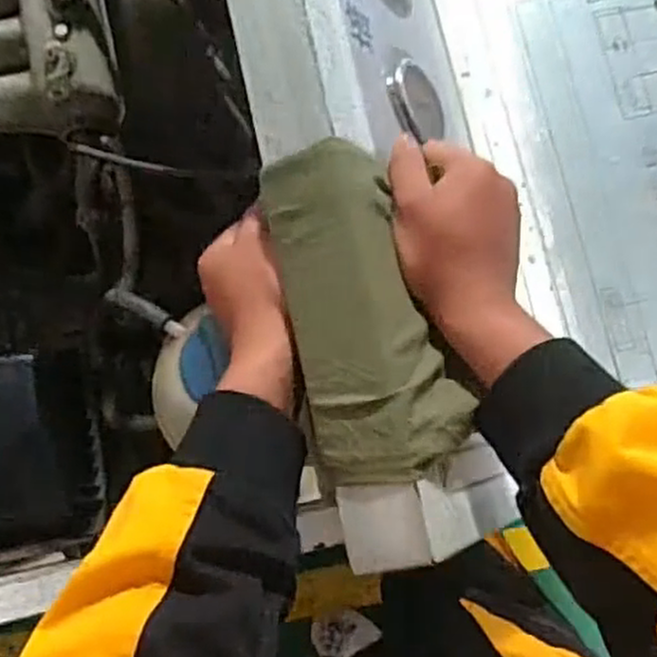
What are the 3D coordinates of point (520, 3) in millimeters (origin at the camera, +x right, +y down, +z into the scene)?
(167, -281, 655)

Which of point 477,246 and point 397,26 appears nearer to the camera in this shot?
point 477,246

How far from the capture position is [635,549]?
320 millimetres

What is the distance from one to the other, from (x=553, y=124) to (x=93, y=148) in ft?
1.257

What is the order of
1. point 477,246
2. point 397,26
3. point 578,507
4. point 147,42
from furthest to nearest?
point 147,42 > point 397,26 > point 477,246 > point 578,507

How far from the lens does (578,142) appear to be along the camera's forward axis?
0.631 m

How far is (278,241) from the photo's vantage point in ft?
1.380

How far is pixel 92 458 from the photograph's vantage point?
0.689m

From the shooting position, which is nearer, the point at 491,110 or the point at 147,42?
the point at 491,110

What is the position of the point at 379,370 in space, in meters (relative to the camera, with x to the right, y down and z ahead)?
(0.027, 0.022, 0.386)

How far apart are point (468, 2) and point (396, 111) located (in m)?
0.216

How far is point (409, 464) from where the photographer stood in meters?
0.378

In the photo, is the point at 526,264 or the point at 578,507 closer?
the point at 578,507

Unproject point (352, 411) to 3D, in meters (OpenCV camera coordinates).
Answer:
(0.013, 0.044, 0.394)

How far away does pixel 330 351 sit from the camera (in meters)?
0.400

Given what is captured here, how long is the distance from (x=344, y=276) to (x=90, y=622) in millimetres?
207

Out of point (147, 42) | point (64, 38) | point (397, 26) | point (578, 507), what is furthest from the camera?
point (147, 42)

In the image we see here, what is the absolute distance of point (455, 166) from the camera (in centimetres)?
42.9

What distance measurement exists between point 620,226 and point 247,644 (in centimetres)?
45.6

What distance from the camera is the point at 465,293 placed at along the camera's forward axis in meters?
0.411

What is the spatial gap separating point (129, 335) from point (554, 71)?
20.21 inches

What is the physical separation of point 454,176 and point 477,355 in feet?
0.342

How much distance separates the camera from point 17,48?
615mm
